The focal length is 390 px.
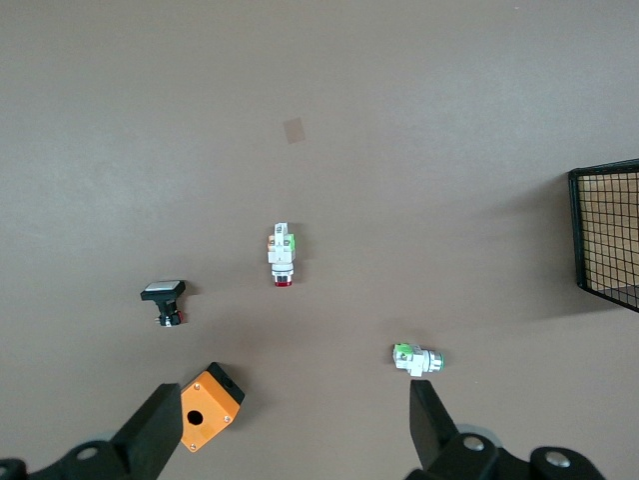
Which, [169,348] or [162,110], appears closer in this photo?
[162,110]

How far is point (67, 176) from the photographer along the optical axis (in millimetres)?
533

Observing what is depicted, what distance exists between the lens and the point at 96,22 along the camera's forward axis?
1.640 ft

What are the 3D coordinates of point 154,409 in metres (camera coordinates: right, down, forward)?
(-0.056, 0.055, 0.127)

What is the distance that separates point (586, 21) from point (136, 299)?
692 mm

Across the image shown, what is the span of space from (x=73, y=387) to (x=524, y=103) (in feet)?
2.472

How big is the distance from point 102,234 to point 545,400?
0.670m

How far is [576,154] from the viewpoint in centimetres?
49.2

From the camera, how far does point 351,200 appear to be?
516 millimetres

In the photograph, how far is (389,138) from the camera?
19.74 inches

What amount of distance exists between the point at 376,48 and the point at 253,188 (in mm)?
239

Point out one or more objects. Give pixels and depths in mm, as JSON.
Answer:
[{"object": "red button", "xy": [282, 255], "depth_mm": 494}]

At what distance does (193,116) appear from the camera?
1.677 feet

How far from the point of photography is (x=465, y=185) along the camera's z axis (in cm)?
50.5

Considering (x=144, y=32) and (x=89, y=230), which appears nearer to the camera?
(x=144, y=32)

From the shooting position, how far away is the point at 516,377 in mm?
541

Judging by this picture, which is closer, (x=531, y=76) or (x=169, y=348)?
(x=531, y=76)

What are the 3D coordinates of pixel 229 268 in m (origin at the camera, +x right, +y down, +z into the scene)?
(-0.130, 0.034, 0.540)
